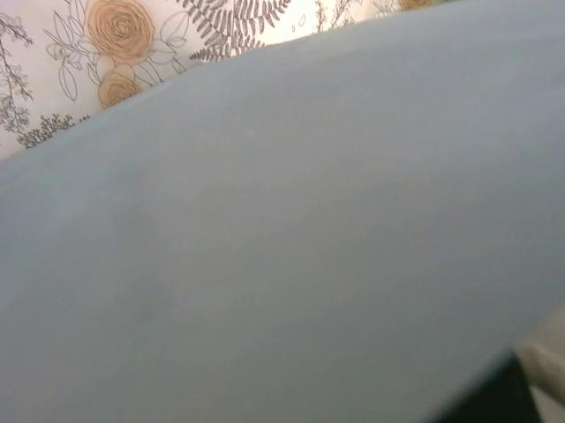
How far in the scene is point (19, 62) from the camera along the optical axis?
20.7cm

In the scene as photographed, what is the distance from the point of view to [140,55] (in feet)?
0.754

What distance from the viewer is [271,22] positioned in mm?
254

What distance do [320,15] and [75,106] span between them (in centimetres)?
19.0

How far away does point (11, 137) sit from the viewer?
22.0cm

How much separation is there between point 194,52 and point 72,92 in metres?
0.085

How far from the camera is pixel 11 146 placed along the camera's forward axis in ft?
0.726

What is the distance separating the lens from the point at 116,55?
22.4 centimetres

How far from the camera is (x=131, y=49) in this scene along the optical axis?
0.227m

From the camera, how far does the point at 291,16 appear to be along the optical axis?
258 mm

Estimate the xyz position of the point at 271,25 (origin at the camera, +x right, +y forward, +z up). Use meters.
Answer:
(-0.008, 0.255, 0.141)

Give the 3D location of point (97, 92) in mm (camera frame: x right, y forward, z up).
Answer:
(-123, 228, 82)

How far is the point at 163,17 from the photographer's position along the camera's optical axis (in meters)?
0.227

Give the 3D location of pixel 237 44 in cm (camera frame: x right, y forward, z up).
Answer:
(-3.3, 25.1, 12.5)
